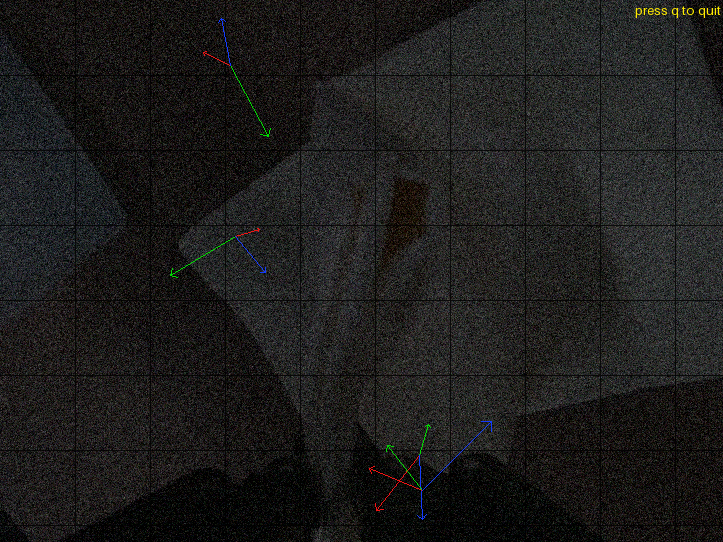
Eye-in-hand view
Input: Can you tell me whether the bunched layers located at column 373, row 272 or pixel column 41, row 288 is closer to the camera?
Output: The bunched layers located at column 373, row 272 is closest.
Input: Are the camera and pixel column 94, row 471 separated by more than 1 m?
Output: nope
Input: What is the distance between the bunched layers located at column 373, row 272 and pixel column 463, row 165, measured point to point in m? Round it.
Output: 0.18 m
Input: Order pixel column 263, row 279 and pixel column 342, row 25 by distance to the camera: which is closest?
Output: Pixel column 342, row 25, by the look of it.
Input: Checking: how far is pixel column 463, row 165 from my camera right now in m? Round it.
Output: Maybe 0.26 m.
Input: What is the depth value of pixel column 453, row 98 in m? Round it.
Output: Roughly 0.25 m from the viewpoint.
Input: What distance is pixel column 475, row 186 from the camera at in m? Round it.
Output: Its depth is about 0.27 m.
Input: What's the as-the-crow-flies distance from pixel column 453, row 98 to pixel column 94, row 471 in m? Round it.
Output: roughly 0.74 m
